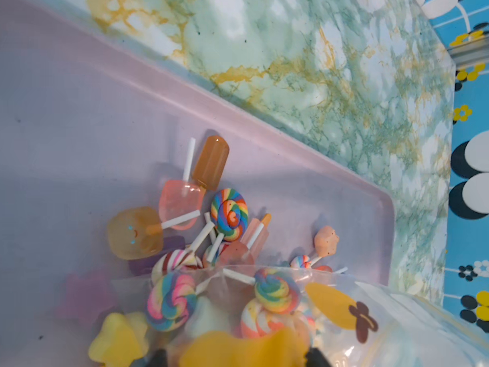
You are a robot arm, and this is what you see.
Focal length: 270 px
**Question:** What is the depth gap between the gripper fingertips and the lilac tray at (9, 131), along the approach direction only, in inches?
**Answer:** 1.5 in.

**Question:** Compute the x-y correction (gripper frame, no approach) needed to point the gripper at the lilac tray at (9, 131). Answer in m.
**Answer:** Left by 0.082 m, up by 0.068 m.

